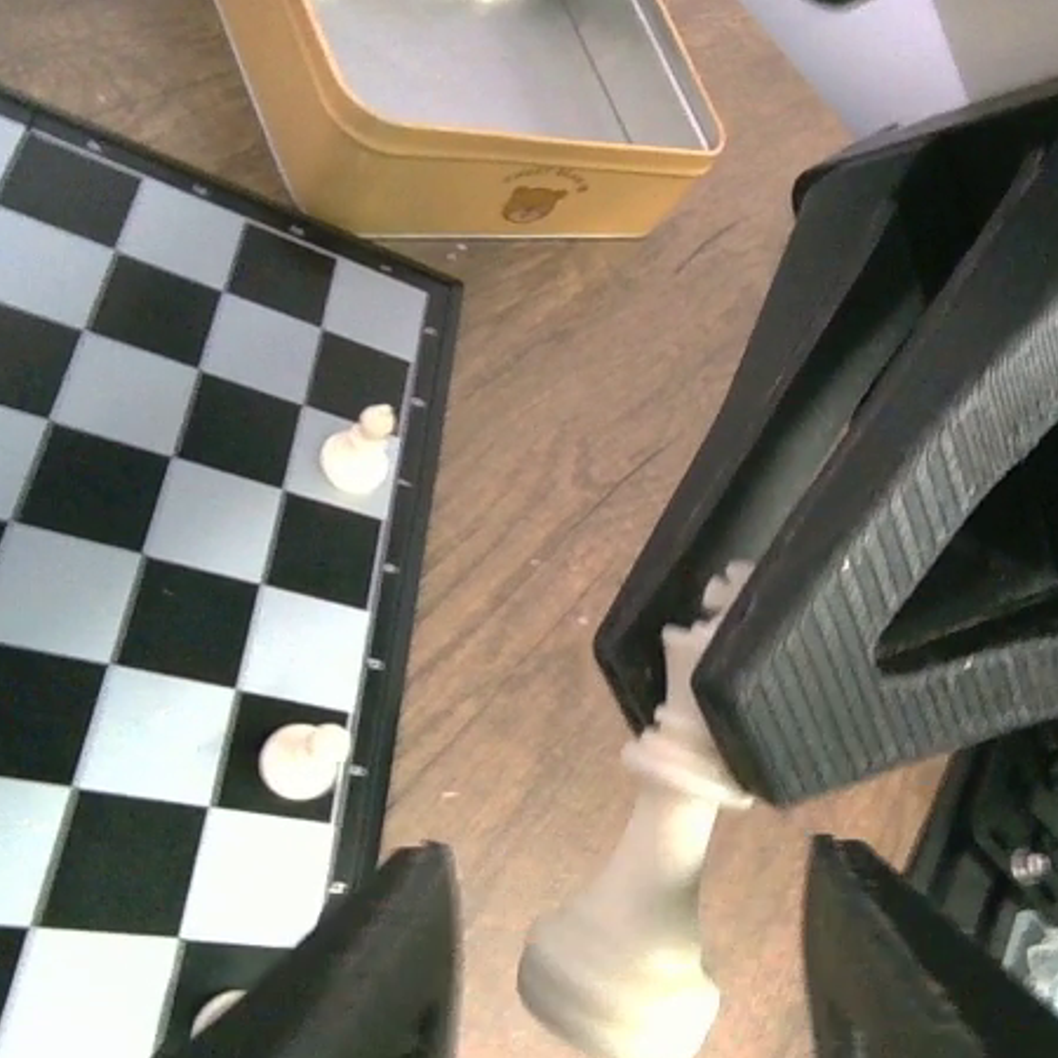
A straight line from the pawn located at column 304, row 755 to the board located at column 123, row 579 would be 6.8 centimeters long.
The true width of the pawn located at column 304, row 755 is 2.1 centimeters.
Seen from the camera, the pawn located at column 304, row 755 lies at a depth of 24.2 centimeters.
